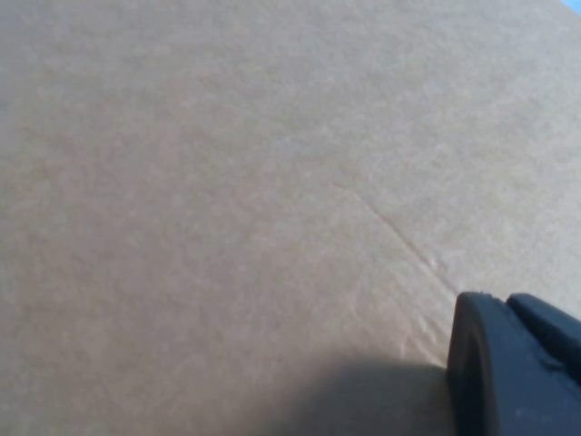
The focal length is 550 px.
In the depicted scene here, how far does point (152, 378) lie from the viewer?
0.336 ft

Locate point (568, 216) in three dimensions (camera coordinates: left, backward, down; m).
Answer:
(-0.077, -0.155, -0.002)

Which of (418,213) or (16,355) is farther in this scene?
(418,213)

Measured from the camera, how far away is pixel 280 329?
11.4 cm

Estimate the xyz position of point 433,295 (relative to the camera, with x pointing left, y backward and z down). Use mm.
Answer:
(-32, -128, 17)

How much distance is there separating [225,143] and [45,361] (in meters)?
0.066

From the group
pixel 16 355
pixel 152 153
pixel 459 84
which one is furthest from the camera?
pixel 459 84

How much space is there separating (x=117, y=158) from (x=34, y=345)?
0.047 meters

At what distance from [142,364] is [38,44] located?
9.3 cm

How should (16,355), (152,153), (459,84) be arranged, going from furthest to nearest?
(459,84)
(152,153)
(16,355)

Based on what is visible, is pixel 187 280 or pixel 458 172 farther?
pixel 458 172

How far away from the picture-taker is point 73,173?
0.124 metres

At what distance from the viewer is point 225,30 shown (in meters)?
0.166

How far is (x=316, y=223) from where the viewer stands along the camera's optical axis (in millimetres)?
132

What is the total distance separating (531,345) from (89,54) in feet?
0.416

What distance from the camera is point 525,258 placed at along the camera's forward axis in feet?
0.467

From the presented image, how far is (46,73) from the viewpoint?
140mm

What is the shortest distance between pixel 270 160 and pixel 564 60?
13.0cm

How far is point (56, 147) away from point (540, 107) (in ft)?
0.484

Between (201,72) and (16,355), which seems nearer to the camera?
(16,355)

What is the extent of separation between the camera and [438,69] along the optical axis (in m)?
0.181

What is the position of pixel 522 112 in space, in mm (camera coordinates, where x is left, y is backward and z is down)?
(-74, -179, -36)

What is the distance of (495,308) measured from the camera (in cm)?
11.3
